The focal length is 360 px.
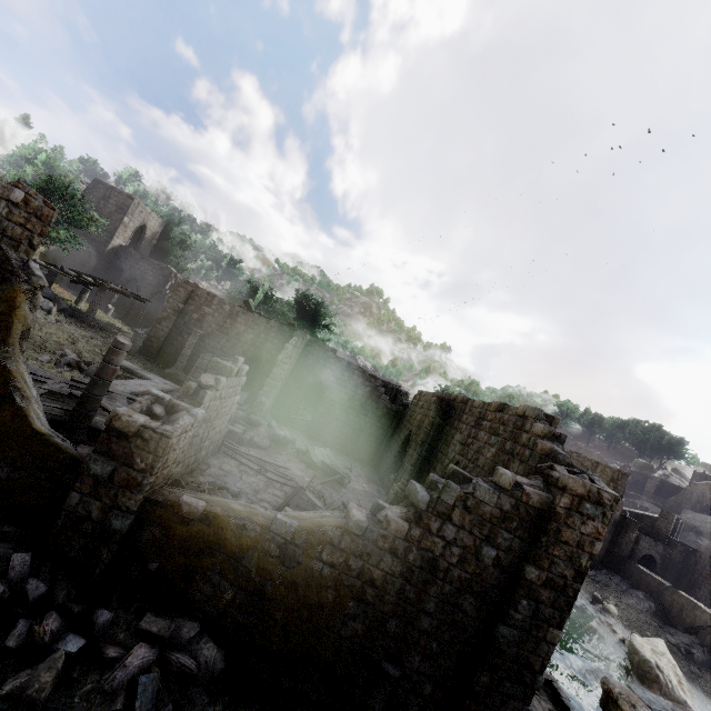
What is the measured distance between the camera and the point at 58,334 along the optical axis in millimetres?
20188

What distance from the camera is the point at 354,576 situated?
26.6 ft

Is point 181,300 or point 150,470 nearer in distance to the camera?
point 150,470

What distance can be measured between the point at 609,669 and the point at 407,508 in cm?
2865

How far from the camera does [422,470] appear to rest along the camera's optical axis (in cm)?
1759

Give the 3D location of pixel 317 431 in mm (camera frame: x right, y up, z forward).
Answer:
(-2980, -5917, 27641)

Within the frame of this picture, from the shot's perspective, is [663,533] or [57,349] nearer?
[57,349]

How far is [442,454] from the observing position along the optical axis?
16.2m

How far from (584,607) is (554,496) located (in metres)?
33.3

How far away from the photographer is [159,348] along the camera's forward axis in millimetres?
26875

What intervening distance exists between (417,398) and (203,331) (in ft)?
55.5

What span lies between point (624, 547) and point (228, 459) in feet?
145

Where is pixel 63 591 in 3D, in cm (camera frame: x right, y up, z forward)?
(-579, -469, 706)

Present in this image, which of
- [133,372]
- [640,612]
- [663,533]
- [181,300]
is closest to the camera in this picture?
[133,372]

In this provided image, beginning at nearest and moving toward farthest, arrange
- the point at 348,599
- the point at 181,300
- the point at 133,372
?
the point at 348,599 → the point at 133,372 → the point at 181,300

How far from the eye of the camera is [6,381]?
7766 mm

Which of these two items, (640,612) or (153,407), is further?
(640,612)

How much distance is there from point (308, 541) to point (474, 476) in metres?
6.94

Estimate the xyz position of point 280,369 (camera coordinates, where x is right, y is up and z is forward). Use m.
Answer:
(-4.79, -0.89, 22.72)

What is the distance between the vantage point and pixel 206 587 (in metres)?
7.86

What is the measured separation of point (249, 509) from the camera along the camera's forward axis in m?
8.38

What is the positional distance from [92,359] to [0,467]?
14.5 meters

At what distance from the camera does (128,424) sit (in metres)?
7.48
